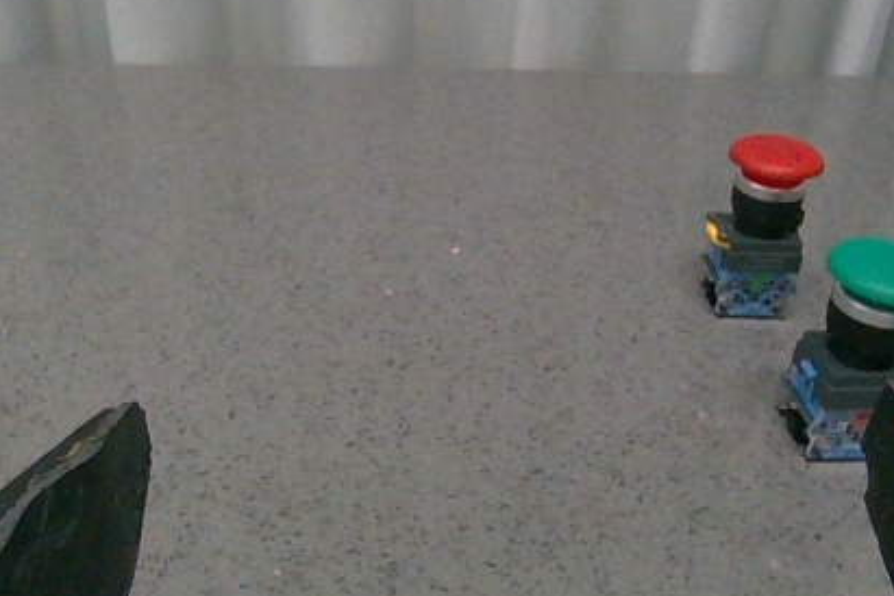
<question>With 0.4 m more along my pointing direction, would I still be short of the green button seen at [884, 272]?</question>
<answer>no</answer>
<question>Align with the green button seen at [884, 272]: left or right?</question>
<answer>right</answer>
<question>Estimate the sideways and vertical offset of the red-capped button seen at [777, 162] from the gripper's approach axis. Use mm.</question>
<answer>right 141; down 80</answer>
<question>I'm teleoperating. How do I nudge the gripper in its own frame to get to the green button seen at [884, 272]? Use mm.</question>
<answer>right 145; down 80; forward 160</answer>
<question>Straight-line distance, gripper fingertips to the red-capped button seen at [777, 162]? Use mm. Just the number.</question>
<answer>294</answer>
